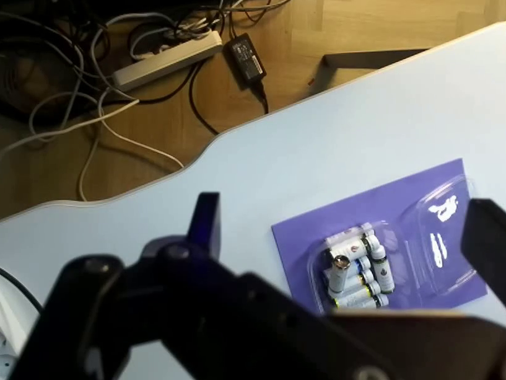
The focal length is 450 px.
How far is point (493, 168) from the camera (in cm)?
74.4
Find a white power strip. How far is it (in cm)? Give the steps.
Position in the image: (197, 49)
Edge pixels: (115, 83), (221, 39)
Apparent size = √((221 - 115)² + (83 - 39)²) = 115 px
Physical size ≈ 30.7 cm
Depth = focal length · physical size / apparent size = 450 · 30.7 / 115 = 120.1 cm
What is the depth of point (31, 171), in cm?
128.9
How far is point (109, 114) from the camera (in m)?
1.24
